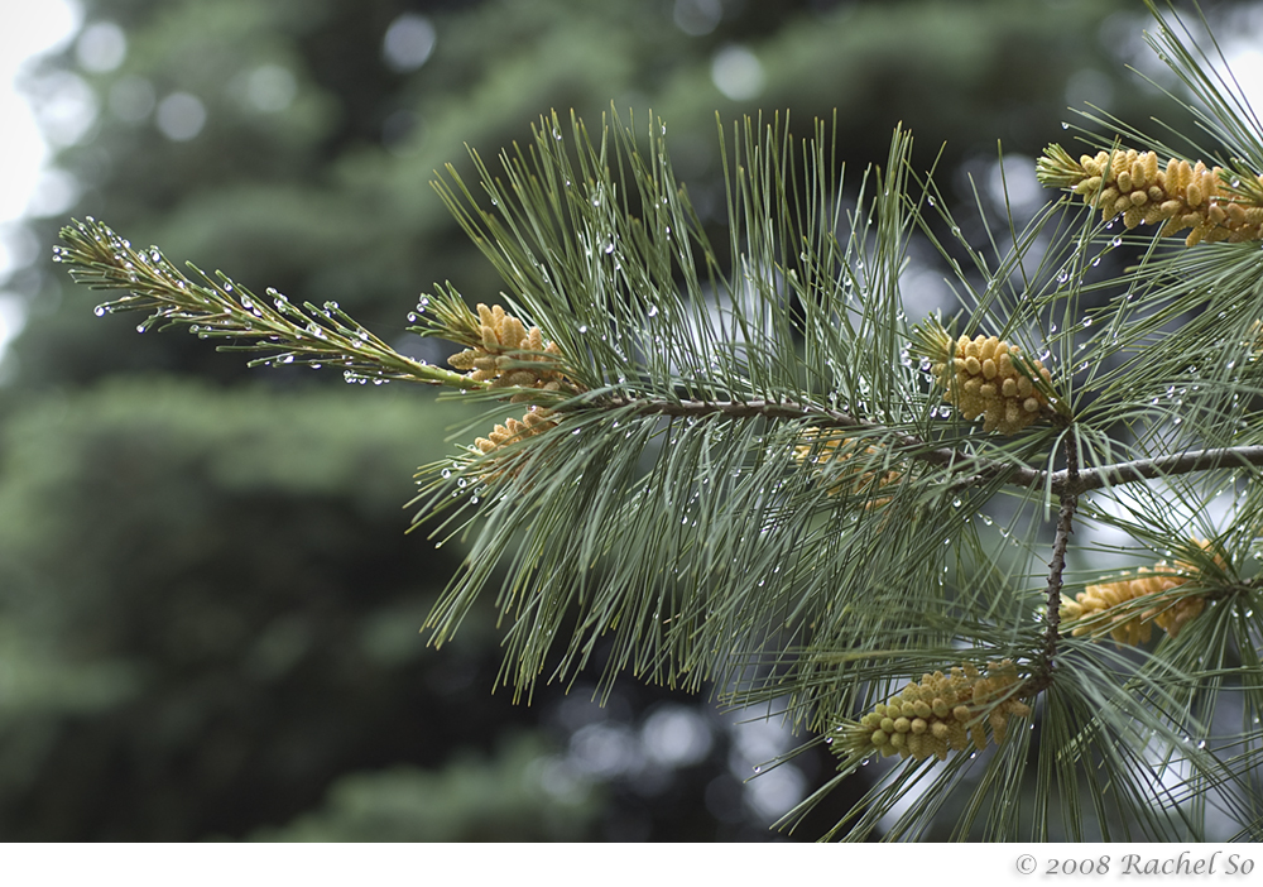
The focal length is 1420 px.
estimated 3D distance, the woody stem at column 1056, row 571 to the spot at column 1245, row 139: 141 mm
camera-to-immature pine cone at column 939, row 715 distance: 409 mm
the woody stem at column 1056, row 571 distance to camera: 402 mm
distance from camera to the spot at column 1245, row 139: 417 mm
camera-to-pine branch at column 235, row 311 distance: 401 mm
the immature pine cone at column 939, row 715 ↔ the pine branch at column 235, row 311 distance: 232 mm
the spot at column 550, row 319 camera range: 432 mm
